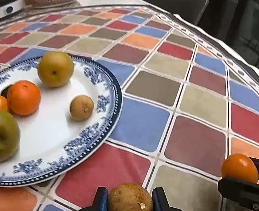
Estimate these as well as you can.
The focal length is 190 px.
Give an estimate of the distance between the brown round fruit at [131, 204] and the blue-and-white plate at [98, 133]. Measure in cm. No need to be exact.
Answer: roughly 9 cm
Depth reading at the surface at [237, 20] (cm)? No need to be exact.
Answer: roughly 118 cm
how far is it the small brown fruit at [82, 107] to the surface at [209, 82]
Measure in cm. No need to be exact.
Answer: roughly 21 cm
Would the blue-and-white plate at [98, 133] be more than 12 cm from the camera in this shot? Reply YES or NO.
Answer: YES
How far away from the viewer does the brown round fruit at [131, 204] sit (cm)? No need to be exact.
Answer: roughly 9 cm
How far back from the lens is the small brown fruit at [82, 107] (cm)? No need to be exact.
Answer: roughly 19 cm
